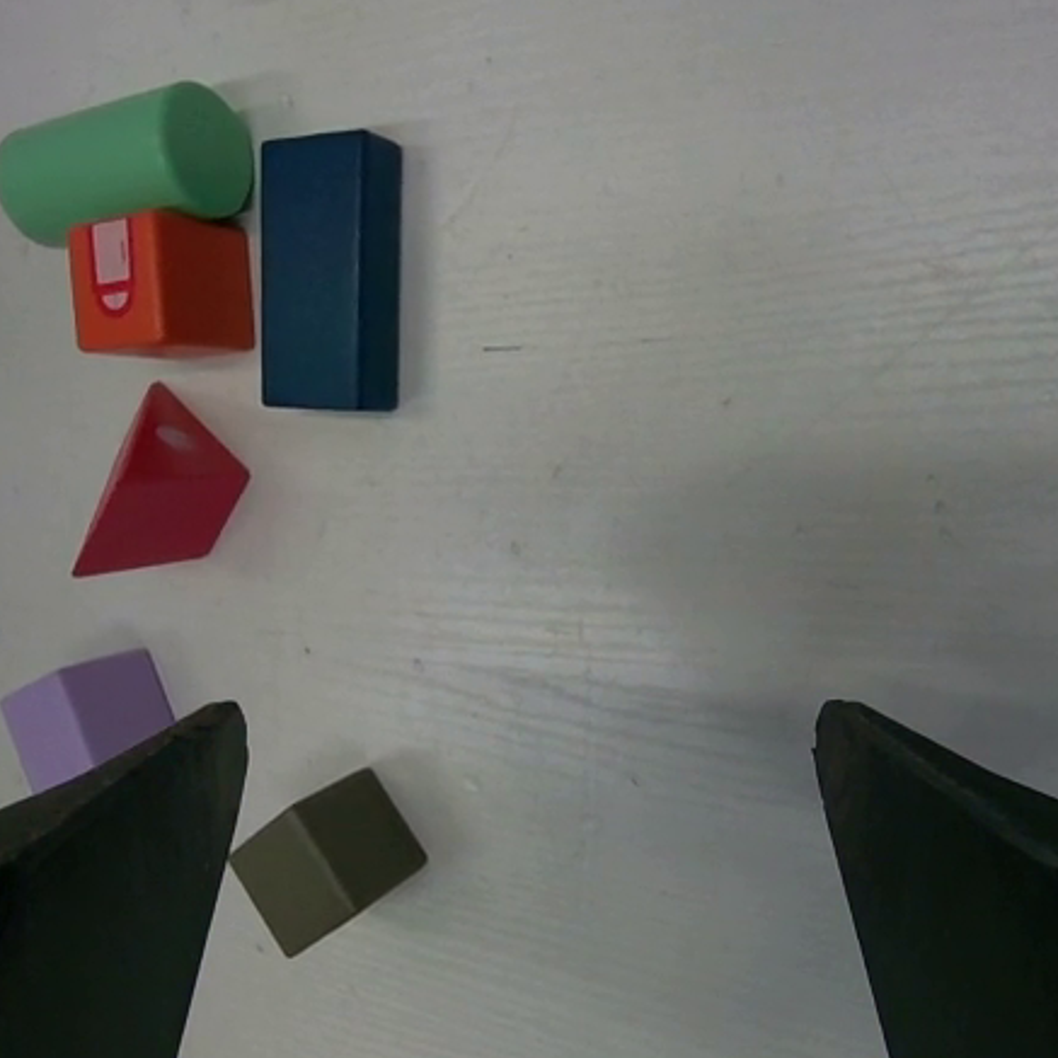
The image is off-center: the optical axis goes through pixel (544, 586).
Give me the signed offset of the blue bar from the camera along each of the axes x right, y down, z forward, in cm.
(-4.6, -8.6, 20.2)
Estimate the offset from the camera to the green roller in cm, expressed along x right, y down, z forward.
(-8.2, -9.6, 20.5)
